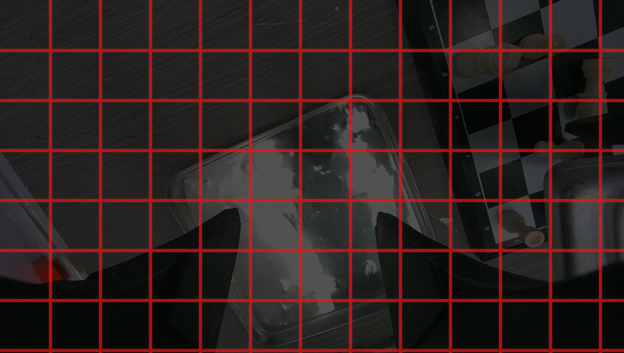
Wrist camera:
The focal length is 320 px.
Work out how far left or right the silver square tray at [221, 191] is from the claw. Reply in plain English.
The lateral shift required before the jaws line up with the silver square tray at [221, 191] is 71 millimetres to the left.
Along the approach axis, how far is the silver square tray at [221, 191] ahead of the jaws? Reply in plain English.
The forward offset of the silver square tray at [221, 191] from the gripper's fingertips along the tool axis is 78 millimetres.
